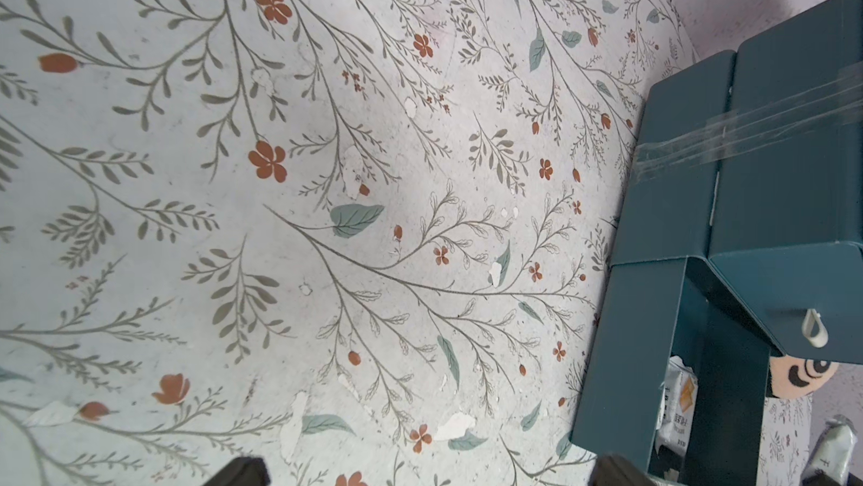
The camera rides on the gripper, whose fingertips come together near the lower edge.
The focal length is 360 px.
left/right + up/down from the gripper axis to the drawer near (x=788, y=173)
Use centimetres. Needs 22.9 cm right and 3.4 cm up to point at the drawer near (x=788, y=173).
